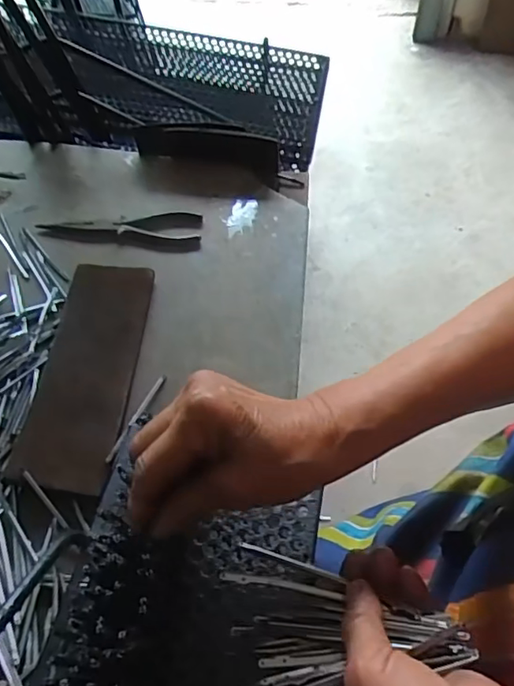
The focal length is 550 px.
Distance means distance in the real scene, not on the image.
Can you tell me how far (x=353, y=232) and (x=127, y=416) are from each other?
1.04m

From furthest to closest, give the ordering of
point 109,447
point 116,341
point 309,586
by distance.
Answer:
1. point 116,341
2. point 109,447
3. point 309,586

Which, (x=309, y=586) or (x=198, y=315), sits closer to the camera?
(x=309, y=586)

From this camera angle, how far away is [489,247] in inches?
52.39

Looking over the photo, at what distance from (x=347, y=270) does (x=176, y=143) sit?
0.69 m

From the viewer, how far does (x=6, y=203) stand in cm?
67.7

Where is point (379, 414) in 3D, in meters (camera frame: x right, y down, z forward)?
(0.066, 0.039, 0.298)

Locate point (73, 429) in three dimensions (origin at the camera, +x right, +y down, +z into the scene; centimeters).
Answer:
(-16.1, 7.6, 48.2)

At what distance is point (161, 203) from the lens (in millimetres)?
676

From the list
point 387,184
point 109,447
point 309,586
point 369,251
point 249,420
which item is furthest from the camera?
point 387,184

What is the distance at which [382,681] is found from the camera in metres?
0.24

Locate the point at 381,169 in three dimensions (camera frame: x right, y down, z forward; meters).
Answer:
(0.351, -0.488, 1.542)

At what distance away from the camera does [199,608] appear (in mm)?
334

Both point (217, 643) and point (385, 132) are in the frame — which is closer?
point (217, 643)

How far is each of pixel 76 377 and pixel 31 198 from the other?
291 millimetres

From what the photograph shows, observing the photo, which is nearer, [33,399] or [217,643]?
[217,643]

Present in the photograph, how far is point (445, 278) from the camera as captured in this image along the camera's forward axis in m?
1.27

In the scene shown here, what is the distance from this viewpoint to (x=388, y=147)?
1599mm

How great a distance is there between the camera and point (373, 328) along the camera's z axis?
3.891 ft

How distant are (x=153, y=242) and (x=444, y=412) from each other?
0.42 m

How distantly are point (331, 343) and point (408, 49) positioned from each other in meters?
1.34

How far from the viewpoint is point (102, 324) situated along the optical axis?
546 mm

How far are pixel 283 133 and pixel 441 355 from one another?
0.54m
